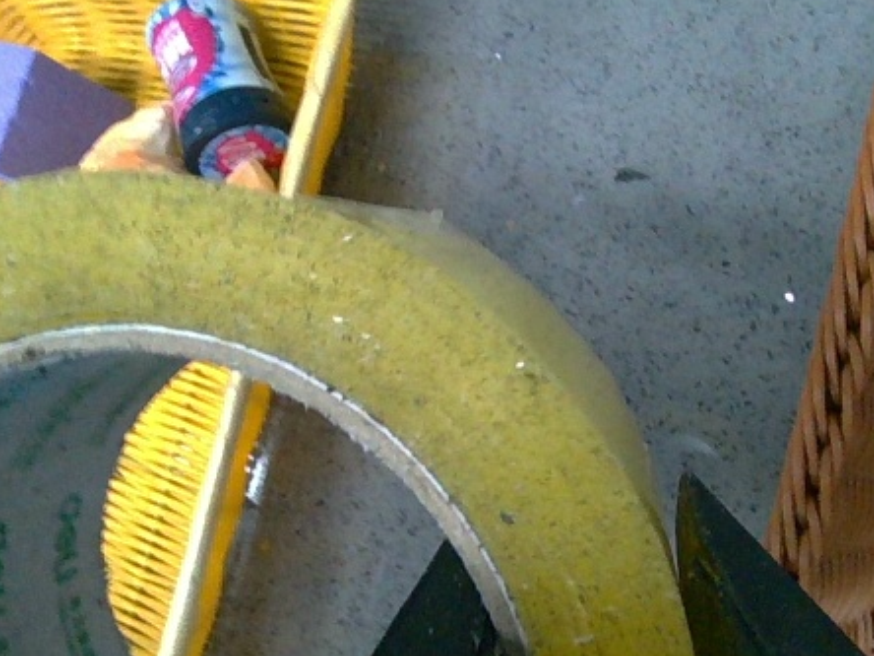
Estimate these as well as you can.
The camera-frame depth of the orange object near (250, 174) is 332 millimetres.
